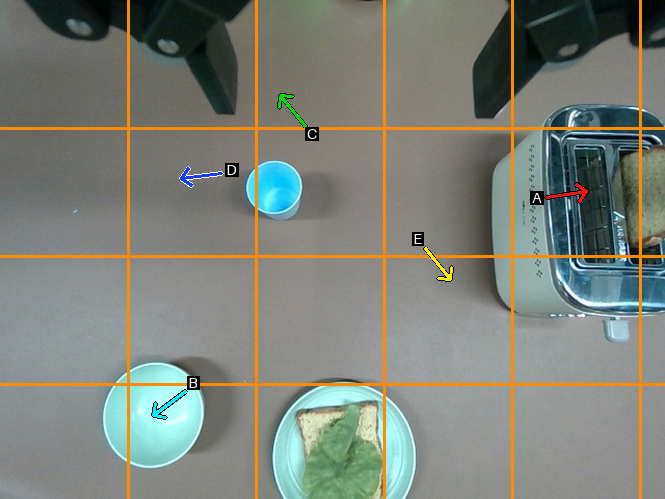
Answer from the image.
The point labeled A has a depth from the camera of 46.1 centimetres.
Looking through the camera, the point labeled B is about 57.7 centimetres away.
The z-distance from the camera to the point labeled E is 62.2 centimetres.
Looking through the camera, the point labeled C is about 67.5 centimetres away.
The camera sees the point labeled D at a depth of 65.1 centimetres.
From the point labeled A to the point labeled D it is 57.1 centimetres.
